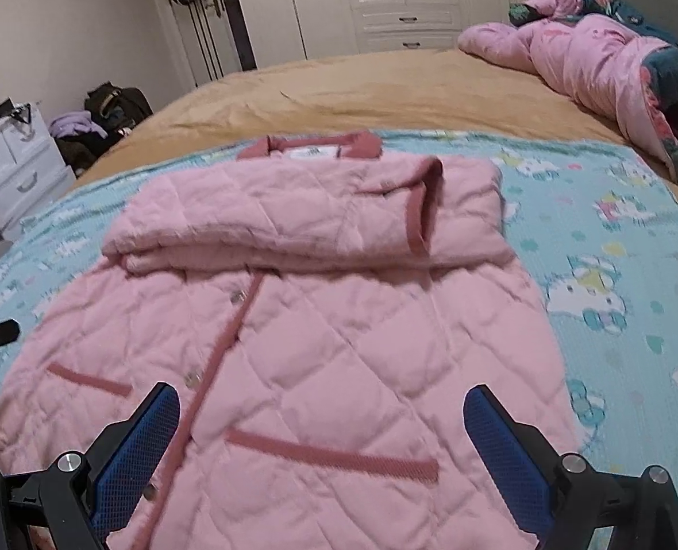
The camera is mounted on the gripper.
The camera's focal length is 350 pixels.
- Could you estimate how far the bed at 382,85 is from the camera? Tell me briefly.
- Somewhere near 96 centimetres.
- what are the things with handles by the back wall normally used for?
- they're drawers, used for storing clothes and other belongings.
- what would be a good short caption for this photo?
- a pink quilted jacket being folded on a bed
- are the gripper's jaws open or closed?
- open, spread wide apart
